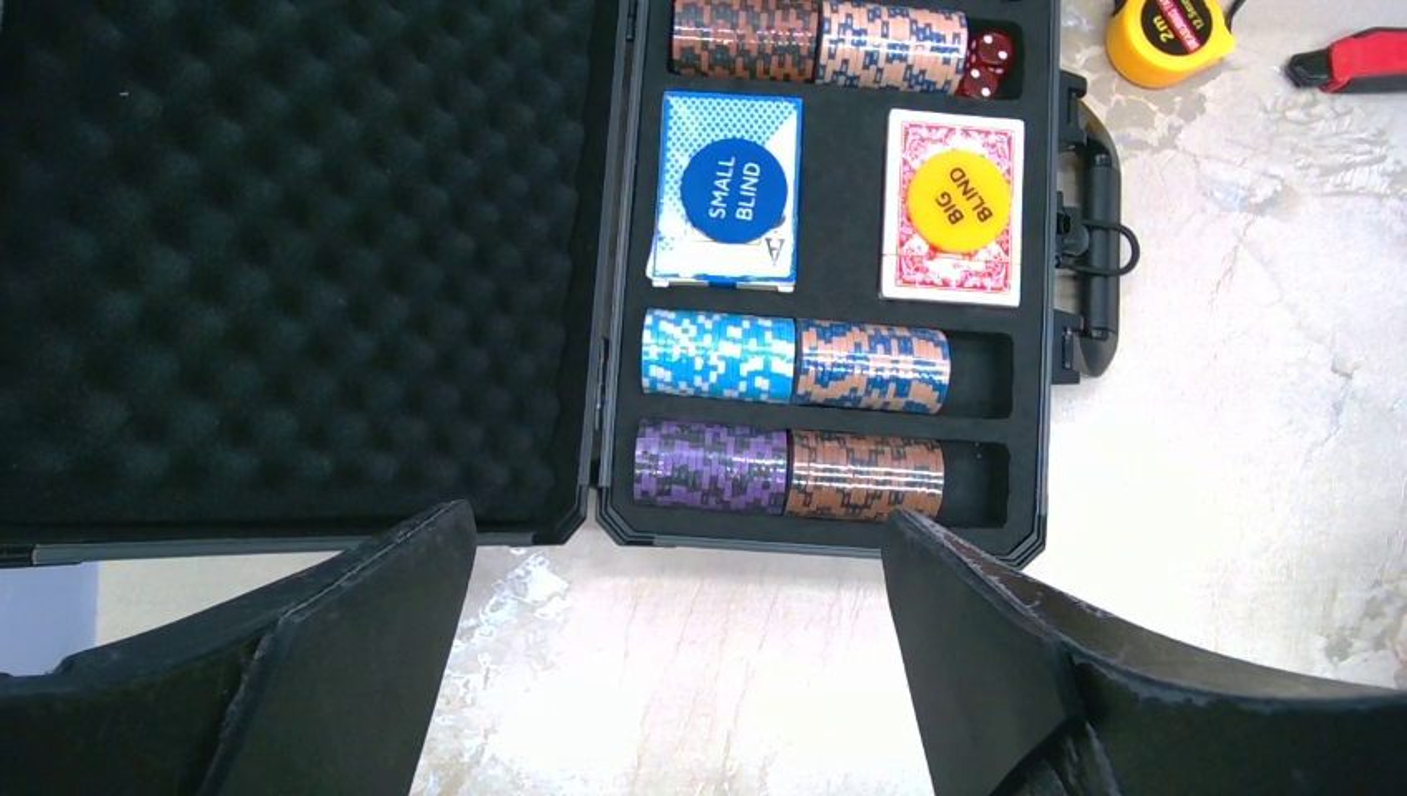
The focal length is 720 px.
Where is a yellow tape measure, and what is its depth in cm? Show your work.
Pixel: (1170, 37)
Opposite edges: (1107, 43), (1235, 43)
Span in the image = 1235 - 1107 = 128 px
Real span ~ 6.7 cm
Distance from the camera = focal length * real span / span in the image = 720 * 6.7 / 128 = 37.7 cm
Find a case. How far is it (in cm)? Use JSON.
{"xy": [329, 294], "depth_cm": 26.4}
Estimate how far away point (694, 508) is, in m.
0.324
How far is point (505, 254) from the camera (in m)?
0.317
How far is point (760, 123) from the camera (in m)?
0.334
